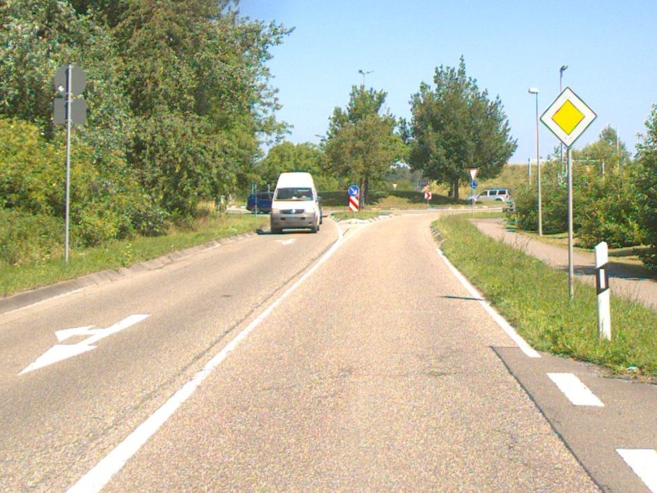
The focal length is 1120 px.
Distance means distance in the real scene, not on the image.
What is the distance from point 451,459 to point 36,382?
4025mm

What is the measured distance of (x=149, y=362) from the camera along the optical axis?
10.3 meters

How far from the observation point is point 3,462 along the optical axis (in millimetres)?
6667

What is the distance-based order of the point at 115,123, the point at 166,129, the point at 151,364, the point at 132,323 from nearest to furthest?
the point at 151,364
the point at 132,323
the point at 115,123
the point at 166,129

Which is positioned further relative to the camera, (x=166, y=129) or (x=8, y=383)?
(x=166, y=129)

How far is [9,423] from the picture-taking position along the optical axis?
305 inches

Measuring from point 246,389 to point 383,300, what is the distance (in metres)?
7.23

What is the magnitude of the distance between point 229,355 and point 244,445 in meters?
3.81

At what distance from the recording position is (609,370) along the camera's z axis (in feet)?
32.2

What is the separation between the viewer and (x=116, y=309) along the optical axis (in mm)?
15033

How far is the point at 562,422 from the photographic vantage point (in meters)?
7.59

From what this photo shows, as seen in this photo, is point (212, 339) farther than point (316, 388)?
Yes

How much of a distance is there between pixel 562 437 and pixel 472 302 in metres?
8.57

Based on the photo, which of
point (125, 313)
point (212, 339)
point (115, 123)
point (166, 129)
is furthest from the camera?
point (166, 129)

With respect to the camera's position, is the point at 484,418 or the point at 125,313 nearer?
the point at 484,418

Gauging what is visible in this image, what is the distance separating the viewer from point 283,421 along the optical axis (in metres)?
7.70

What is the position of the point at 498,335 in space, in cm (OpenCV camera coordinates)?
(183, 91, 1205)

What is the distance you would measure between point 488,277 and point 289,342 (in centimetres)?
797

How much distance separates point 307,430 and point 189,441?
2.52ft

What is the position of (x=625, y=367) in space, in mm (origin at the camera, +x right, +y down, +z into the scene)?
(2603, 1007, 9771)

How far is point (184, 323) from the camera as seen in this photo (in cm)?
1335

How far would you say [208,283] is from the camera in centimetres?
1915

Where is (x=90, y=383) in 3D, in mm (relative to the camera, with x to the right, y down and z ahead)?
(-1917, 1053, 9283)
